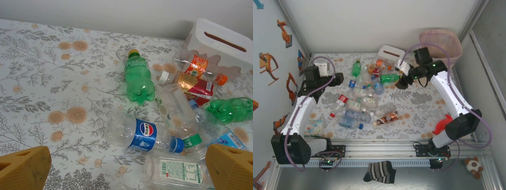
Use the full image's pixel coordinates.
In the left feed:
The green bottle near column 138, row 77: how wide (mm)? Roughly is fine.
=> 60 mm
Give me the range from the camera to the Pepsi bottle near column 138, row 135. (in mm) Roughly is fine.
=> 271 mm
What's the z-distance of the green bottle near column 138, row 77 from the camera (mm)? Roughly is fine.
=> 340 mm
